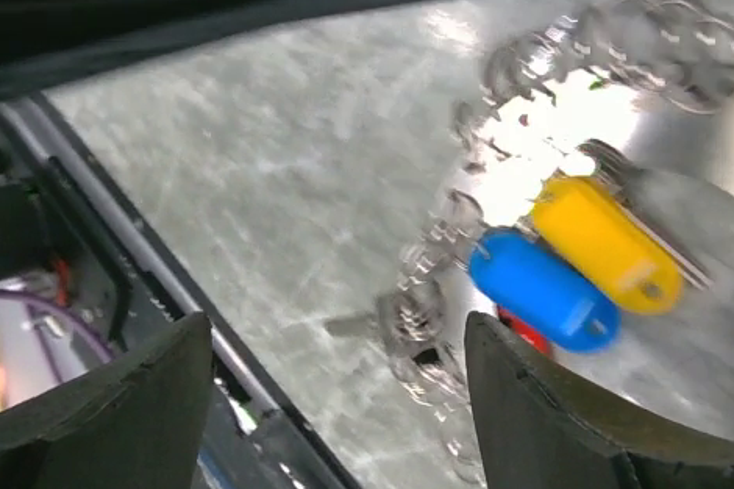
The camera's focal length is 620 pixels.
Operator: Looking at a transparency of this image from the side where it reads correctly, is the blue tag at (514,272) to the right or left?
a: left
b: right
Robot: b
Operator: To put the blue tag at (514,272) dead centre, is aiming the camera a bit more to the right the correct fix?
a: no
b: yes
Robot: b
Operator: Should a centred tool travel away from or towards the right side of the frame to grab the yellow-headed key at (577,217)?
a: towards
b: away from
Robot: a
